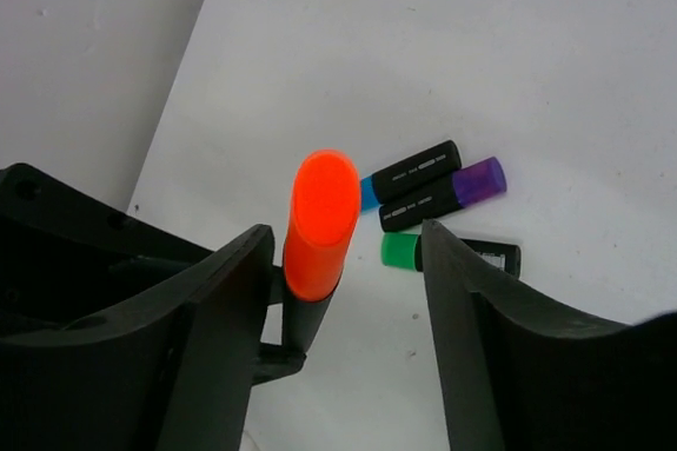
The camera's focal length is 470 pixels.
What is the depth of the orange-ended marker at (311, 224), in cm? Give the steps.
Actual size: about 1.4 cm
Opposite edges: (289, 221), (352, 231)
Apparent size = sqrt((352 - 289)^2 + (231 - 221)^2) = 64 px
Depth = focal length * actual size / apparent size = 470 * 1.4 / 64 = 10.3 cm
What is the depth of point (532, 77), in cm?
31.4
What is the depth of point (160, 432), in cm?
7.0
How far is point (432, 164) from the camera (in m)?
0.341
